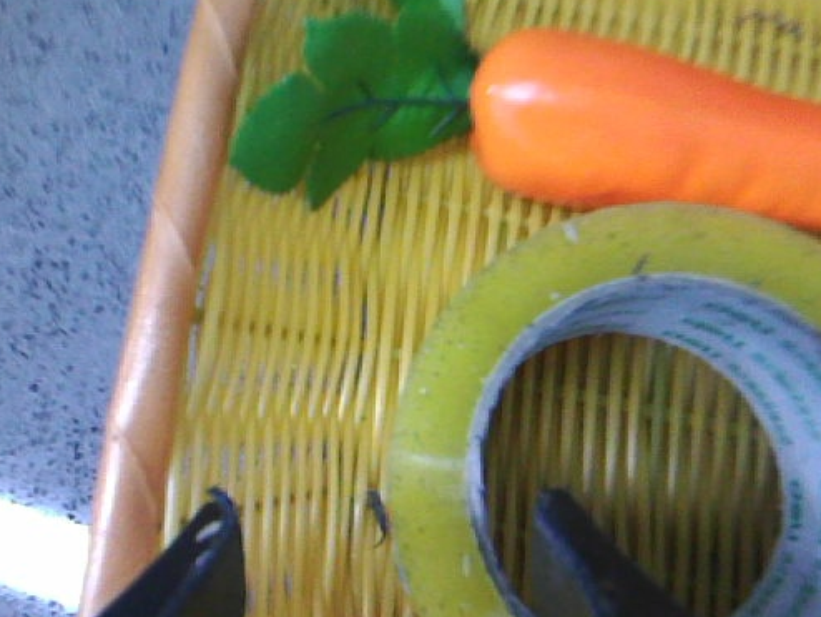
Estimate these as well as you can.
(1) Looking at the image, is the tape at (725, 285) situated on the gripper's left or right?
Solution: right
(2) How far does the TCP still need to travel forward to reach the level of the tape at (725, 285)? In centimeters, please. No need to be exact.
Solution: 5
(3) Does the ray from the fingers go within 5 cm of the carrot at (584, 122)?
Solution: No.
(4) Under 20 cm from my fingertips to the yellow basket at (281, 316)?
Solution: Yes.
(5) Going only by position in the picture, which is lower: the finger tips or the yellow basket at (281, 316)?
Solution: The finger tips.
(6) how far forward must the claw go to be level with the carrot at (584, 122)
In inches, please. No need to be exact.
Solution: 4
